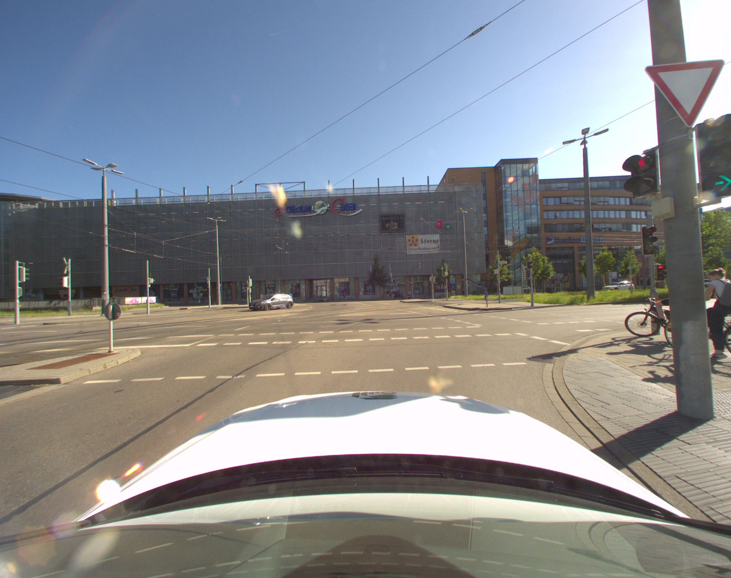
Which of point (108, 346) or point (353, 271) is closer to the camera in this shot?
point (108, 346)

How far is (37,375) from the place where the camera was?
15.7 ft

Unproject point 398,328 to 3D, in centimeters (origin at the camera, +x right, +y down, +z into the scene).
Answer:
(105, 152, 1016)

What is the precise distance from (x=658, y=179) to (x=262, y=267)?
2412 inches

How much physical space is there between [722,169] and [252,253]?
63.0 m

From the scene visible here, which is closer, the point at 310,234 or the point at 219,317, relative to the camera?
the point at 219,317

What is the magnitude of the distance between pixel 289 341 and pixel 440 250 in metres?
52.8

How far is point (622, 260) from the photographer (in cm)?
5590

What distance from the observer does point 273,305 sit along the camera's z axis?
24556 millimetres

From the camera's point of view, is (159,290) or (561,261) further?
(561,261)

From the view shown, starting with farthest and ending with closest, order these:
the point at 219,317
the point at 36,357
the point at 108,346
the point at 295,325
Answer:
the point at 219,317, the point at 295,325, the point at 108,346, the point at 36,357

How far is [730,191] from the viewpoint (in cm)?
283

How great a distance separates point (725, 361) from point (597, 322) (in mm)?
6359

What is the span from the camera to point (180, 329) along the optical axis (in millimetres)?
11418

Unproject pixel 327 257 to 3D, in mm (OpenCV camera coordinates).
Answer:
(-9157, -6205, 58096)

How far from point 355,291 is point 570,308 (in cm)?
4451

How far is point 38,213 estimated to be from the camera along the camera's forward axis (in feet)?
196

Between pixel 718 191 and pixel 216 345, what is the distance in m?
9.66

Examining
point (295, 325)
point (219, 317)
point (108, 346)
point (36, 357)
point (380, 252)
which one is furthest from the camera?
point (380, 252)

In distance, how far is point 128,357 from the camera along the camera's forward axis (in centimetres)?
608

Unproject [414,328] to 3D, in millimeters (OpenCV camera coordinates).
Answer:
(1607, 1509, 10122)

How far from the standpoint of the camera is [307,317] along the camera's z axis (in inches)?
619

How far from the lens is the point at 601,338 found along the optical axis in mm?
7634
